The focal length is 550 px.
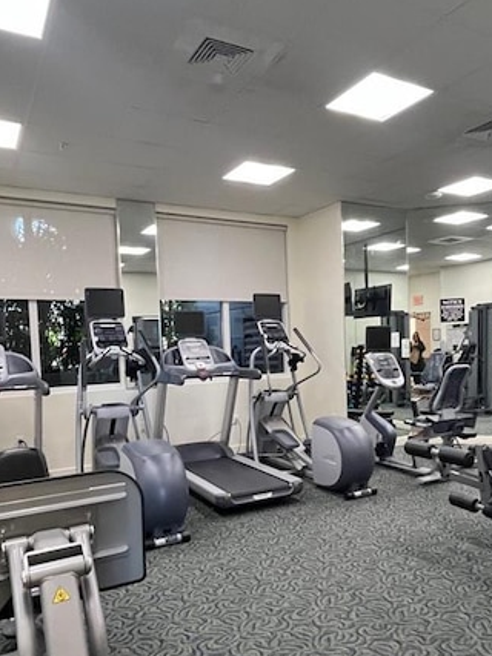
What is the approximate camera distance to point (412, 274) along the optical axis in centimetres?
1194

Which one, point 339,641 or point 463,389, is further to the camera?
point 463,389

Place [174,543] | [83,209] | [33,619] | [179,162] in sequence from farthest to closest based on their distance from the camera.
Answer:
[83,209] > [179,162] > [174,543] > [33,619]

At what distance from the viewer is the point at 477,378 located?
8307 mm

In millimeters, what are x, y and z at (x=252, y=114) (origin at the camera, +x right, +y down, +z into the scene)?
(83, -1700, 4608)

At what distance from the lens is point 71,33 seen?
349cm

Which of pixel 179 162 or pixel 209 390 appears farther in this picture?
pixel 209 390

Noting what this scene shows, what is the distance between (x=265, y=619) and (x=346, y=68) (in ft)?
11.6

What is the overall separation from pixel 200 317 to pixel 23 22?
323cm

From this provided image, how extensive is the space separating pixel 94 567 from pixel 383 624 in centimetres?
167

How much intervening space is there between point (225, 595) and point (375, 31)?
349 centimetres

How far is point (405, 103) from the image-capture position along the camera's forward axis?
441 cm

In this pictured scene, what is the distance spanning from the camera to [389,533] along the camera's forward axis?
389 centimetres

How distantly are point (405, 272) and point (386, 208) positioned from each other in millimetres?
1229

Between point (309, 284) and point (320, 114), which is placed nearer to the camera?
point (320, 114)

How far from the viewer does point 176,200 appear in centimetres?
706

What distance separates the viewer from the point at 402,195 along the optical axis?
23.4 feet

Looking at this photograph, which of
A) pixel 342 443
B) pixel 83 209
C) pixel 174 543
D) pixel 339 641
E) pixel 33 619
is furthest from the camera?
pixel 83 209

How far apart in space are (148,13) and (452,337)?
685cm

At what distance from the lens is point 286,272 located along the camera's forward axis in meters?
8.16

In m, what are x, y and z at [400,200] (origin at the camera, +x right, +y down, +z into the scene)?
(2.11, -1.68, 7.37)

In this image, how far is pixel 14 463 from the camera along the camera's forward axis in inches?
170

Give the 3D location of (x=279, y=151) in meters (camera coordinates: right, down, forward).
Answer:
(0.35, -1.67, 5.44)
